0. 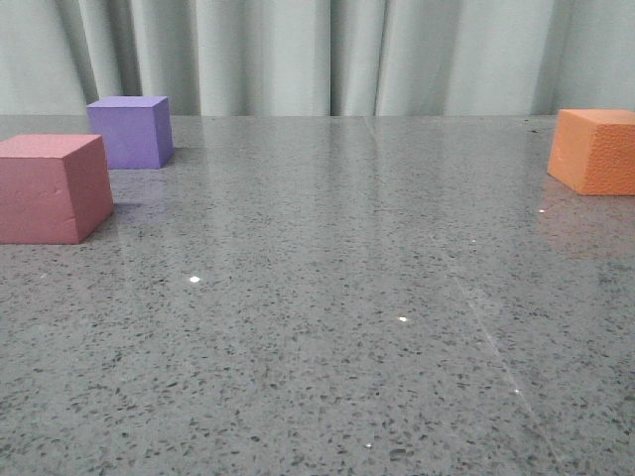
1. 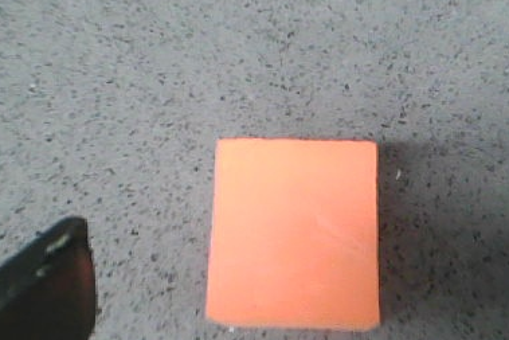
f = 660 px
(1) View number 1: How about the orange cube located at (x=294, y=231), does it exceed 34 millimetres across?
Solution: yep
